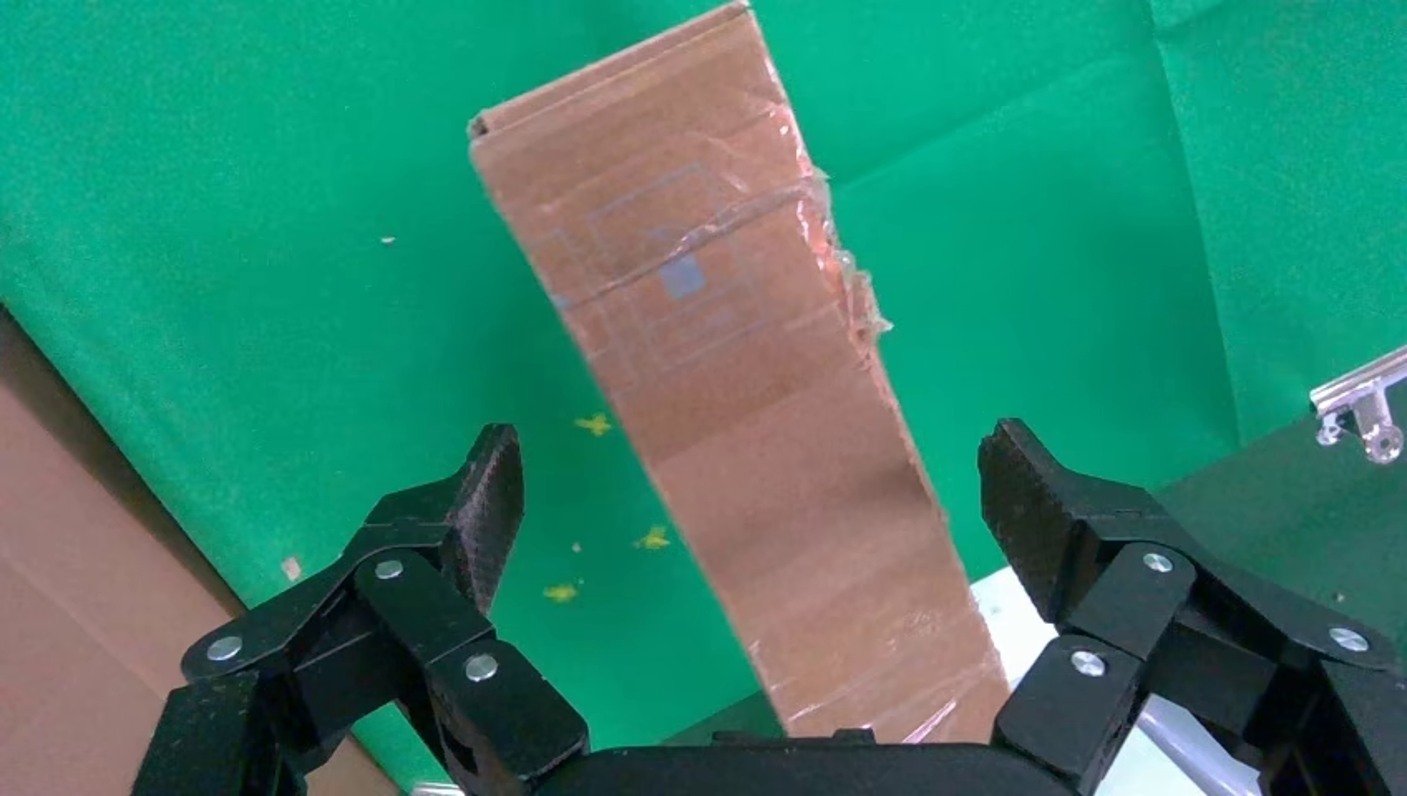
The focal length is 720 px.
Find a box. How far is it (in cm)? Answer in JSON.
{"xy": [657, 183], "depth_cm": 12.4}
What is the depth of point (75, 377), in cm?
34.1
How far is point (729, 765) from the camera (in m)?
0.072
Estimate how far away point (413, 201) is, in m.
0.344
